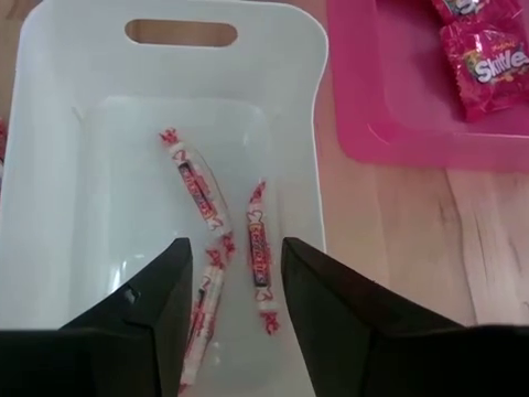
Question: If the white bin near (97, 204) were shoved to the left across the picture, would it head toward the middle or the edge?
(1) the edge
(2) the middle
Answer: (1) the edge

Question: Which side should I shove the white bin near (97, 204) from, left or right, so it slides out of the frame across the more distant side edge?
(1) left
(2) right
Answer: (1) left

